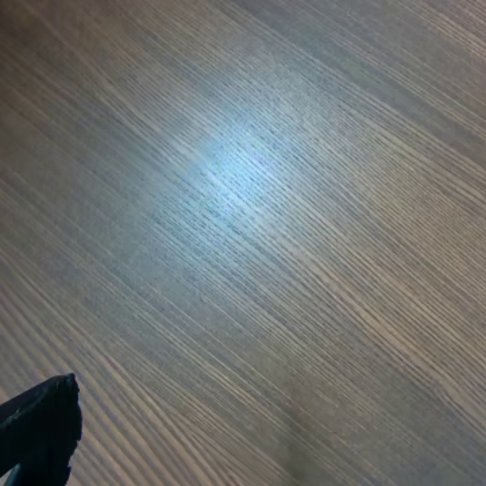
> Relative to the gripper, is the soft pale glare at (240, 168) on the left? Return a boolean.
True
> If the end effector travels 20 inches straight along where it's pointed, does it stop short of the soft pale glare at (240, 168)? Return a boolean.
False
